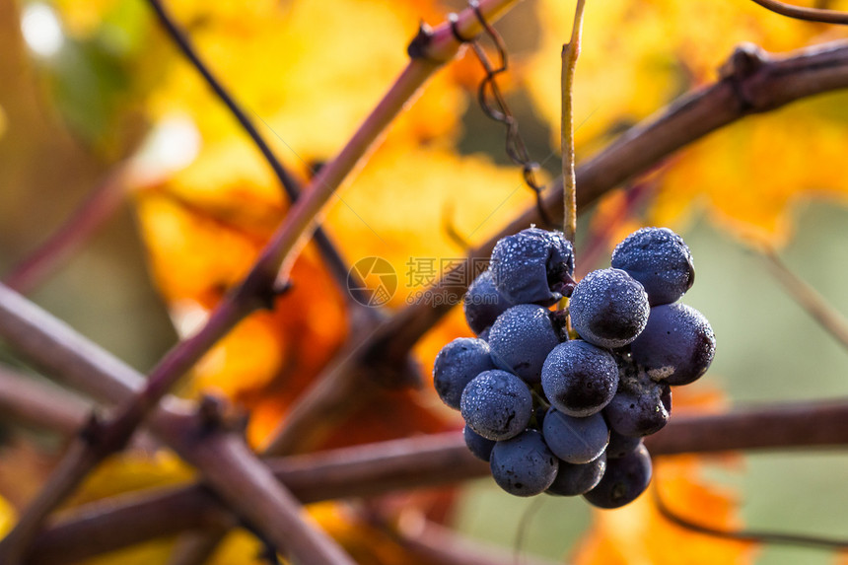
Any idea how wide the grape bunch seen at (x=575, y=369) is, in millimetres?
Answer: around 58 mm
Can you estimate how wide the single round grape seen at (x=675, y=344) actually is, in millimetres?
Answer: around 15 mm
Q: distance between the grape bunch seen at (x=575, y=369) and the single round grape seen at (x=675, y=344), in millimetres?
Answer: around 22 mm
